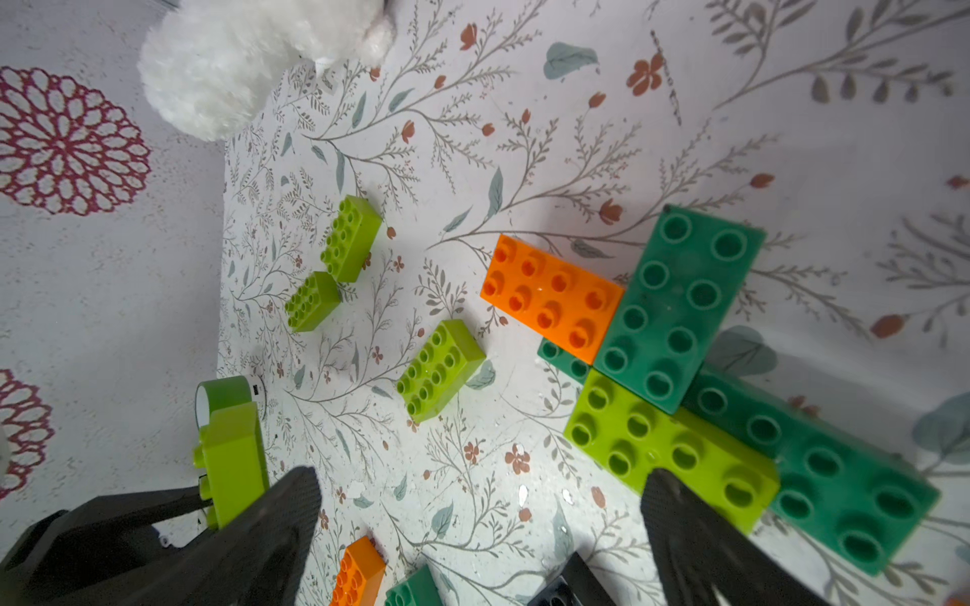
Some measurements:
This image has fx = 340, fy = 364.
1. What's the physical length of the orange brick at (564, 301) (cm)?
6.2 centimetres
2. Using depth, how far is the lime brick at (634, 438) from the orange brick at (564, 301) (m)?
0.055 metres
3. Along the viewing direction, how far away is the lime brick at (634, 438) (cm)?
12.2 centimetres
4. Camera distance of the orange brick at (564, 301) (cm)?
14.4 centimetres
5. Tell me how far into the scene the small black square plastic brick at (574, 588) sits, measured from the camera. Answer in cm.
16.3 centimetres
